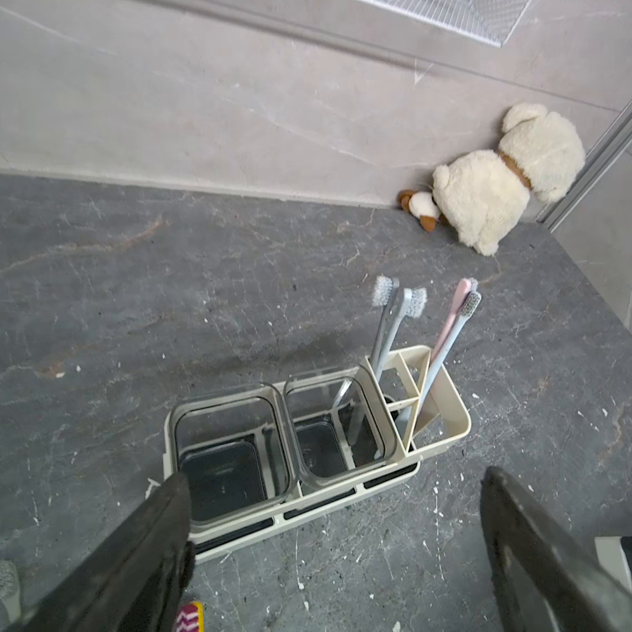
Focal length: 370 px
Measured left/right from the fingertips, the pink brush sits 4.3 inches right.
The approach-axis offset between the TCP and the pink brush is 8.4 inches.
